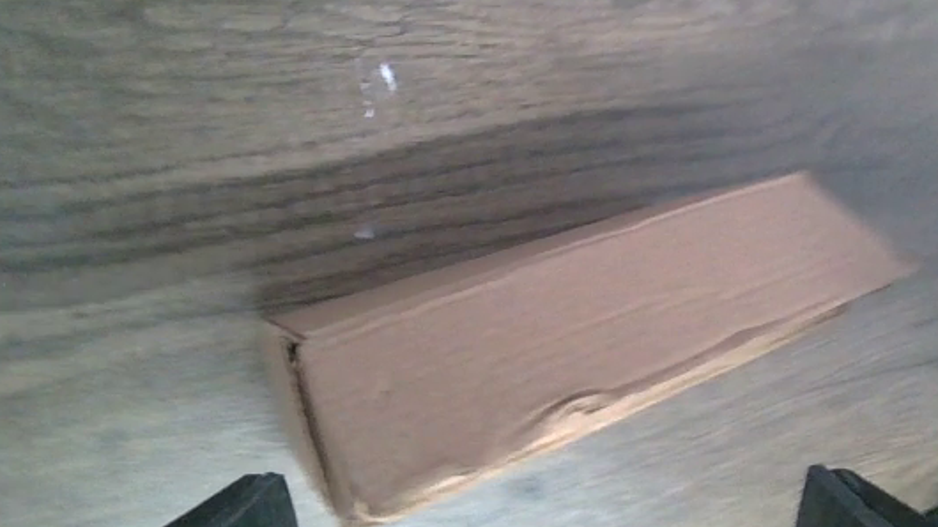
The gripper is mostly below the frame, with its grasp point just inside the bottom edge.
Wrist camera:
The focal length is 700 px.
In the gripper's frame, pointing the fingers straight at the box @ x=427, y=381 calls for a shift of 27 mm to the left and 21 mm down.
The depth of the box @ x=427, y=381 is 159 mm.
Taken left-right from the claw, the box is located 27 mm to the left.
